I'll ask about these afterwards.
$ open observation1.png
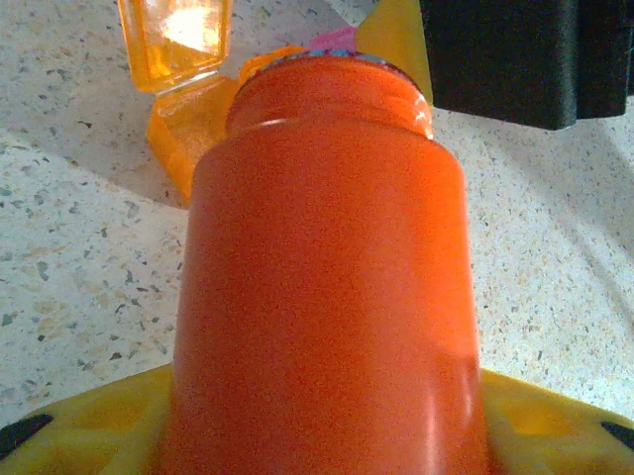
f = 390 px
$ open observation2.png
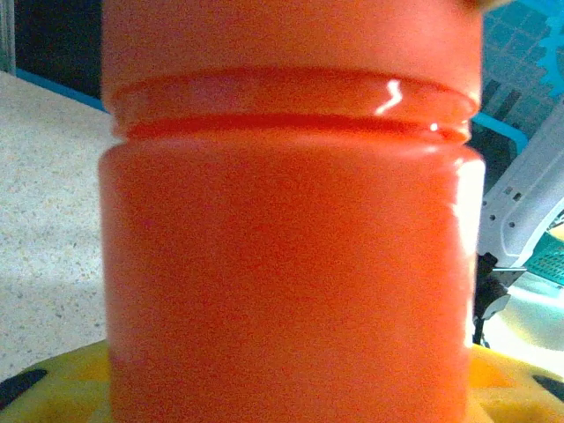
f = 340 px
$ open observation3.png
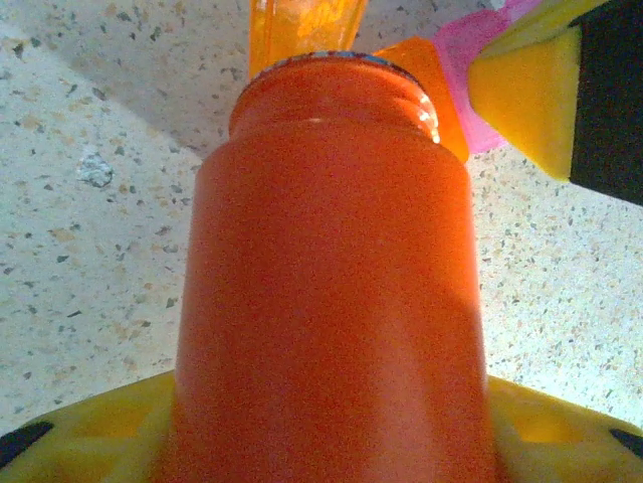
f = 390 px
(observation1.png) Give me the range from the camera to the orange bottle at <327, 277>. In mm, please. 50mm
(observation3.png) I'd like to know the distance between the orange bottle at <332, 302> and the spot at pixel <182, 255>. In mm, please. 76mm
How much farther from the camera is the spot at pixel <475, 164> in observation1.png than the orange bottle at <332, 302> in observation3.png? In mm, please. 145mm
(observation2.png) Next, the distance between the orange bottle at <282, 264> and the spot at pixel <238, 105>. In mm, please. 22mm
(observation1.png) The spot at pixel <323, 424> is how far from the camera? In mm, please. 46mm
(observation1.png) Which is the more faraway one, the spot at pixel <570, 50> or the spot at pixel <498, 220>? the spot at pixel <498, 220>
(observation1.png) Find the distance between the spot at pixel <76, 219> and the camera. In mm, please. 105mm
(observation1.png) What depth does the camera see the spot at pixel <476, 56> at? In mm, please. 98mm
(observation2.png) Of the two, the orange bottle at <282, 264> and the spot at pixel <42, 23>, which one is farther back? the spot at pixel <42, 23>
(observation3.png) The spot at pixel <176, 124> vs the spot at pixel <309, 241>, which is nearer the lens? the spot at pixel <309, 241>
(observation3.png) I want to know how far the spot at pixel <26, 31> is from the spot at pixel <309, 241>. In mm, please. 97mm
